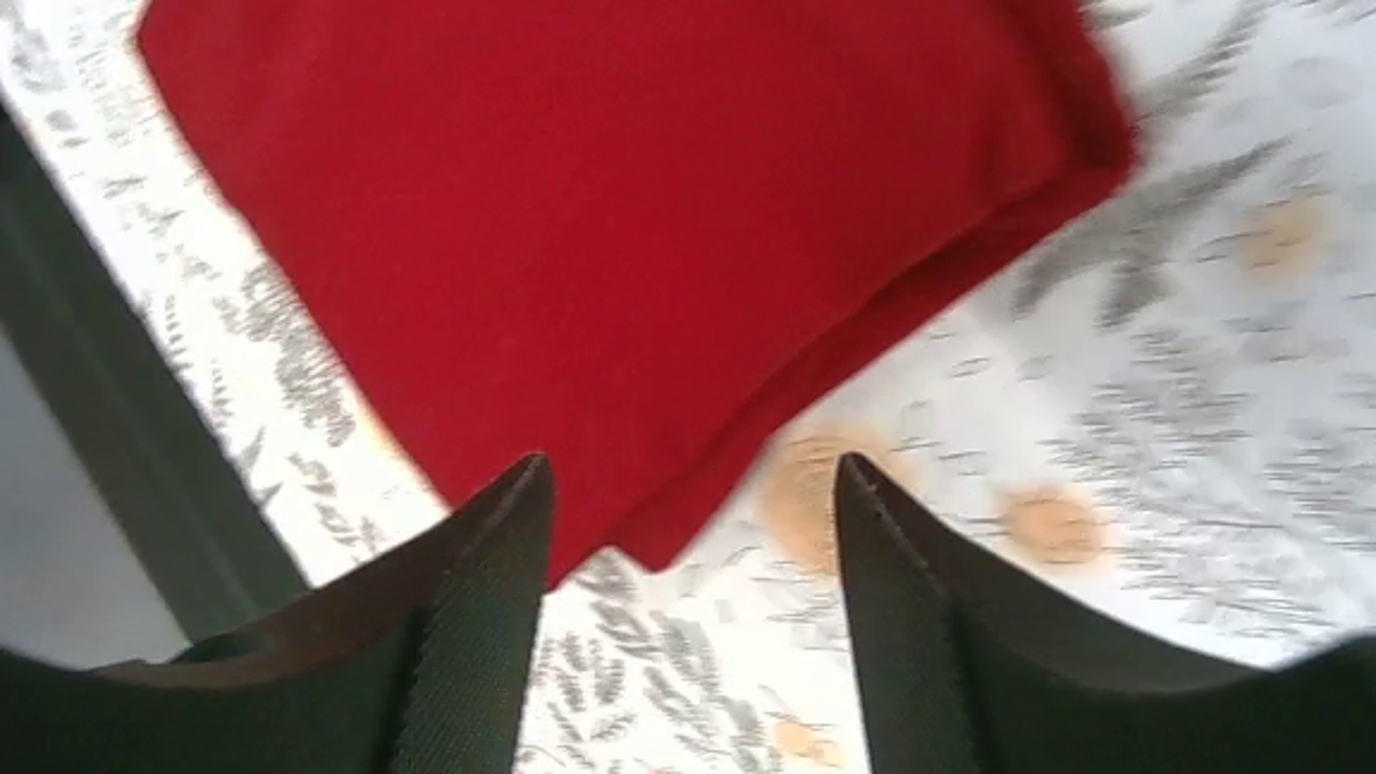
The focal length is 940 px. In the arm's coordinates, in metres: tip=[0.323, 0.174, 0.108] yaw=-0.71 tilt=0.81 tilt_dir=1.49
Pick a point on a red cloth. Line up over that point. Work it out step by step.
Red cloth: pixel (612, 120)
Spot straight below the gripper: (894, 355)
Gap right in the image ≈ -0.070 m
Gap up in the image ≈ 0.054 m
Image right, in the arm's axes = (cos(yaw), sin(yaw)) = (cos(-0.71), sin(-0.71)) = (0.758, -0.652)
Image up, in the arm's axes = (-sin(yaw), cos(yaw)) = (0.652, 0.758)
Move = gap right · image right + gap up · image up = -0.070 · (0.758, -0.652) + 0.054 · (0.652, 0.758) = (-0.018, 0.087) m
New position = tip + move = (0.323, 0.174) + (-0.018, 0.087) = (0.305, 0.261) m
Length of the move = √((-0.018)² + 0.087²) = 0.089 m
Lined up already (within 0.02 m)? 0.089 ≥ 0.02, so no
